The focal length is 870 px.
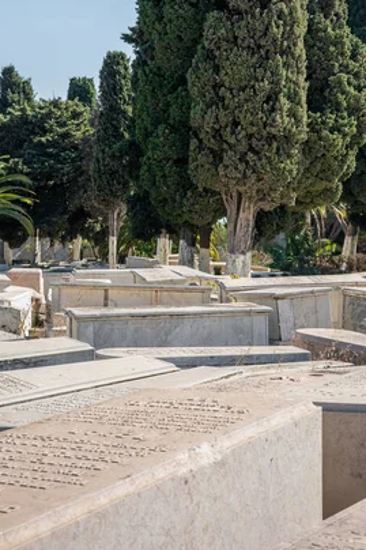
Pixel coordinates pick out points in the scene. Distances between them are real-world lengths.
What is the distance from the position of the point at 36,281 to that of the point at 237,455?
10.9m

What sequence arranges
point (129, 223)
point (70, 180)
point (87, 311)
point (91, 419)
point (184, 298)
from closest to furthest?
1. point (91, 419)
2. point (87, 311)
3. point (184, 298)
4. point (129, 223)
5. point (70, 180)

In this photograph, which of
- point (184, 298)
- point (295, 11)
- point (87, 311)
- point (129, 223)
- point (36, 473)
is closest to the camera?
point (36, 473)

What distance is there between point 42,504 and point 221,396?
1.24 metres

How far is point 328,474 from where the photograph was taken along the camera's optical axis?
329 cm

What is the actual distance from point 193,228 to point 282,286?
1210cm

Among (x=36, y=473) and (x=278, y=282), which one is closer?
(x=36, y=473)

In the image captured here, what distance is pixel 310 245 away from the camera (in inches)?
973

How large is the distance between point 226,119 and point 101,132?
22.5 ft

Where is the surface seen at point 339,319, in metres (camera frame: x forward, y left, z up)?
(8.77, -1.58, -0.45)

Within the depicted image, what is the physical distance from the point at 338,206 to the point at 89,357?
2615cm

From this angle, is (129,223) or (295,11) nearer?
(295,11)

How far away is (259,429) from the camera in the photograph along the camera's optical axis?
2.62 m

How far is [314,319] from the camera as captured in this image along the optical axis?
8.09 metres

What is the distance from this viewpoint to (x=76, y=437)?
257 cm

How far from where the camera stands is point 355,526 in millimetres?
1955

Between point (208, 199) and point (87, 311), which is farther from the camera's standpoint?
point (208, 199)

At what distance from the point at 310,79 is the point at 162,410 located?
18.4m

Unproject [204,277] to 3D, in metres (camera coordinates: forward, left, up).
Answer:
(10.83, -0.27, -0.03)

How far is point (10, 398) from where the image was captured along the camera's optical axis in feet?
12.1

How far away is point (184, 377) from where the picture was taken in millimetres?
4231

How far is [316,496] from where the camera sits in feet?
9.56

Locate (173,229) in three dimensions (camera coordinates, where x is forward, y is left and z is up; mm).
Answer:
(22535, 247, 1181)
